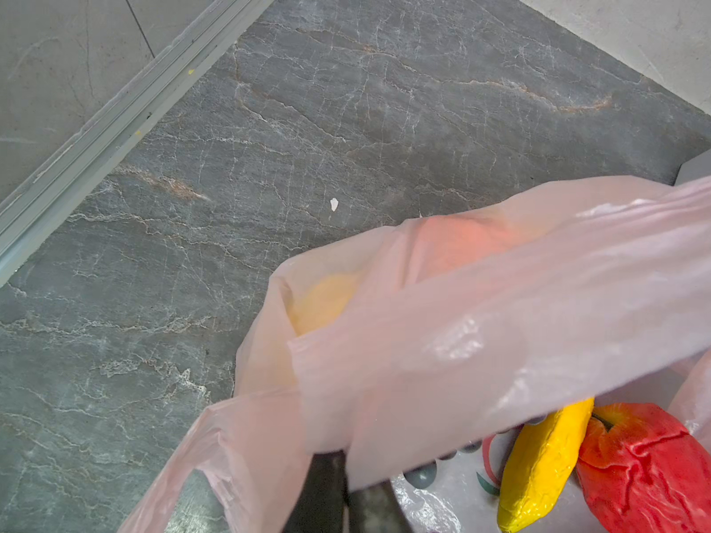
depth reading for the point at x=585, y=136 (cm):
30.1
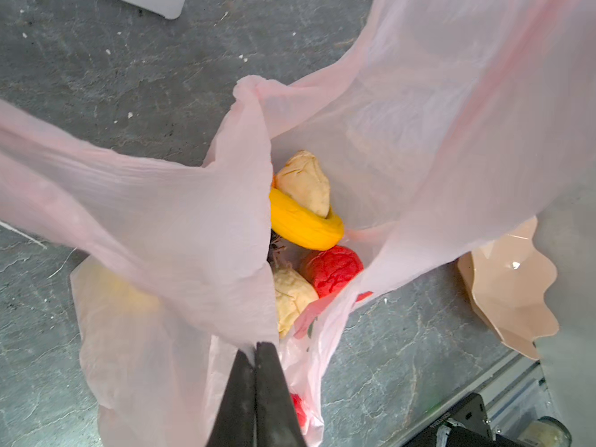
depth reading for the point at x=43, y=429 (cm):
22.8
